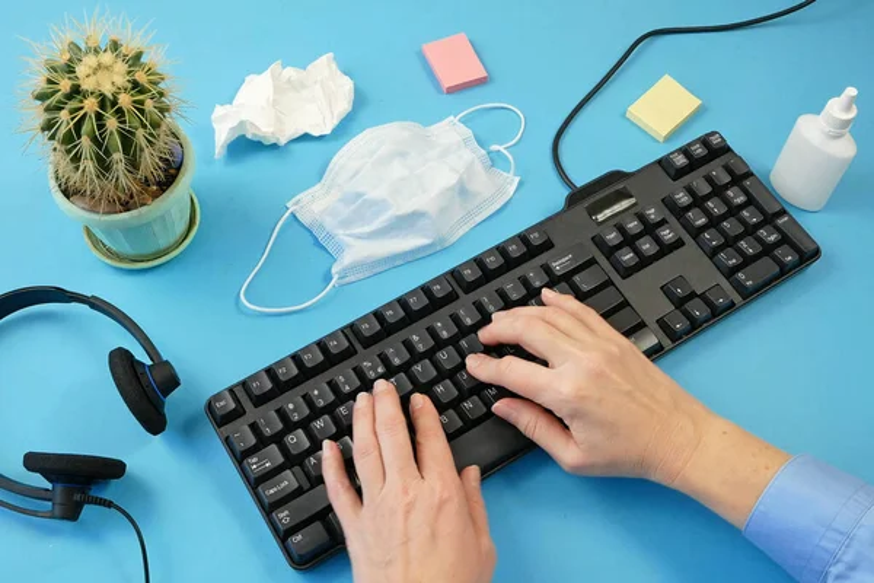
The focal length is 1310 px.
A string stretched from the pot saucer at (150, 261) to pixel (523, 283) would measure 280 millimeters.
The camera is separated from pixel (261, 258) by 995 millimeters.
Relative to the camera, the white tissue paper at (286, 104) sits at a depth of 1050 millimeters.
The estimated depth of the plant pot at (143, 222) from the camera is 927 millimeters.
The Euclidean distance from pixel (261, 258) to the plant pot at (143, 222) measures 104 millimeters.
